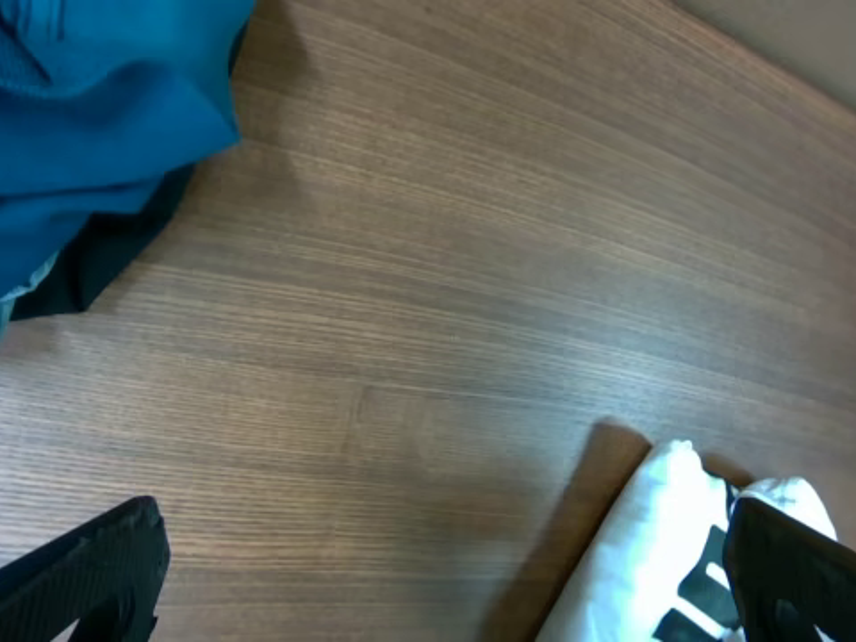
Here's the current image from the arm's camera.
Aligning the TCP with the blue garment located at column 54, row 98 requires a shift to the left.
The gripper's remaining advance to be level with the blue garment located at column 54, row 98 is 100 mm.
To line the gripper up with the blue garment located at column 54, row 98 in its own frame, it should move 110 mm left and 58 mm up.
